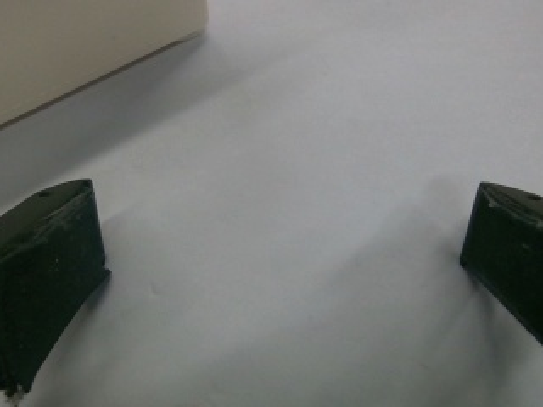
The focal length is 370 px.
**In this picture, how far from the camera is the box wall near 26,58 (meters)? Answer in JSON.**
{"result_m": 0.097}

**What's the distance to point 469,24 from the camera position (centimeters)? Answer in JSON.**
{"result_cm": 13.8}

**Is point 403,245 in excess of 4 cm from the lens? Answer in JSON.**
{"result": true}

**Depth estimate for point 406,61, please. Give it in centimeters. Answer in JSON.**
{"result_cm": 12.8}

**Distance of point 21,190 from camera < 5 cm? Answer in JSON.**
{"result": false}

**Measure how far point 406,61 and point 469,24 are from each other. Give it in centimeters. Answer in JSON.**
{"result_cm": 3.3}

